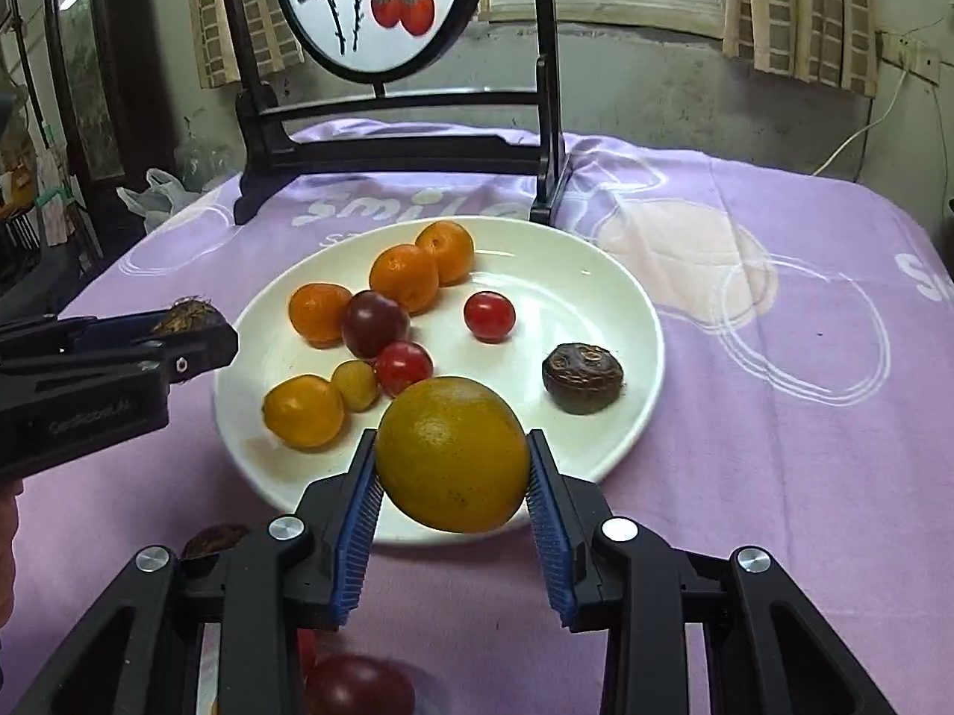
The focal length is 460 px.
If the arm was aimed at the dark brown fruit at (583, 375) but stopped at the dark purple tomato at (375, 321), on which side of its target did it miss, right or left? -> left
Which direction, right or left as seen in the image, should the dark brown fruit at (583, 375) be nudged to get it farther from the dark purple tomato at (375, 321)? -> right
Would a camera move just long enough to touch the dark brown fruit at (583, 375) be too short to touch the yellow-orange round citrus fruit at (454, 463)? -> no
